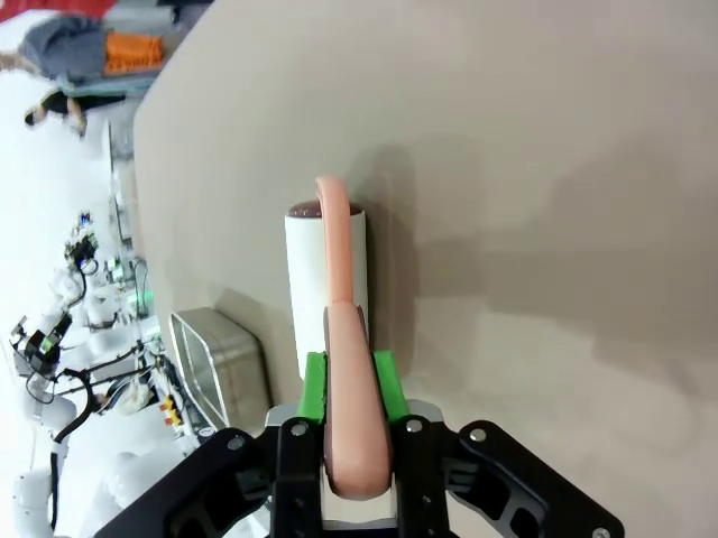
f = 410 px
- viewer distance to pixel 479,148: 169 mm.
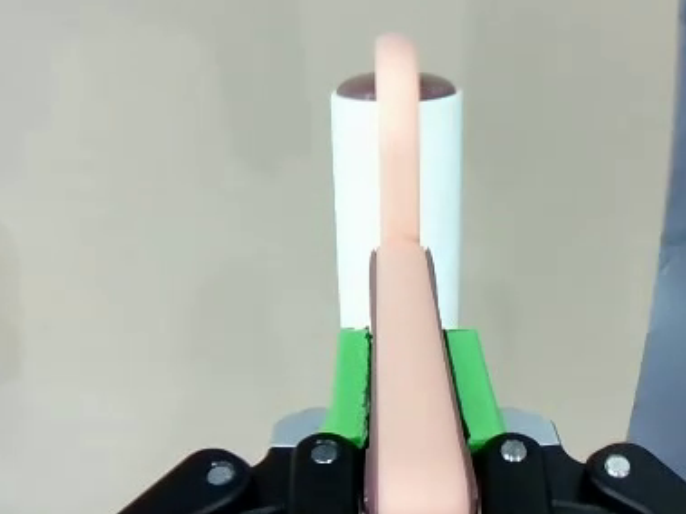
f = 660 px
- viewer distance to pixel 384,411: 117 mm.
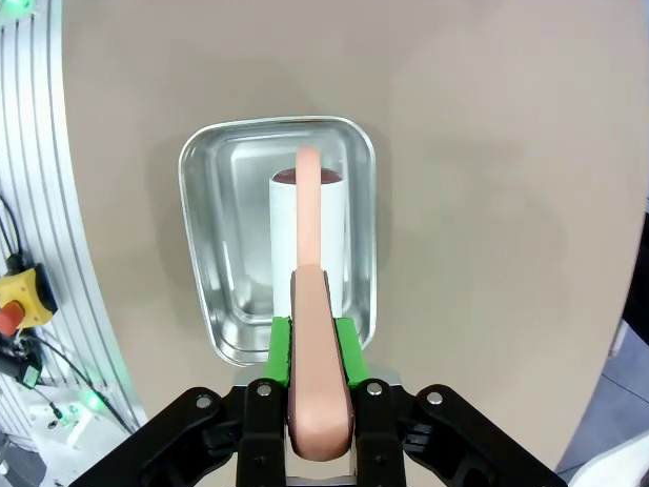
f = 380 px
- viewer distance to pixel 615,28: 267 mm.
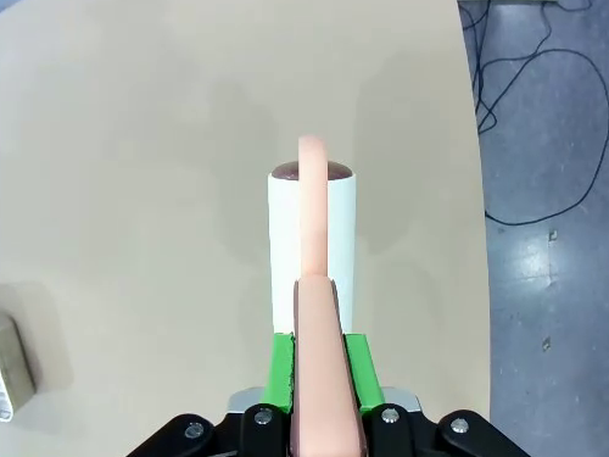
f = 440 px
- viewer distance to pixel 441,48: 325 mm.
